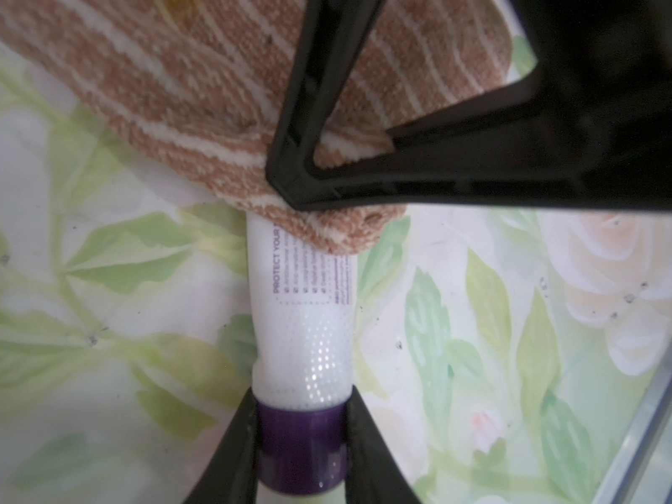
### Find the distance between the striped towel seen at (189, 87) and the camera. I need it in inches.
Approximately 3.1in

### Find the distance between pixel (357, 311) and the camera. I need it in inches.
Approximately 4.3in

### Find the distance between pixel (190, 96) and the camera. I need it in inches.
Approximately 3.2in

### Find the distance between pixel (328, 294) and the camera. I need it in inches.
Approximately 3.5in

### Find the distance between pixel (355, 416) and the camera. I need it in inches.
Approximately 3.2in

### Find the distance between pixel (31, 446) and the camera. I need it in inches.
Approximately 2.8in

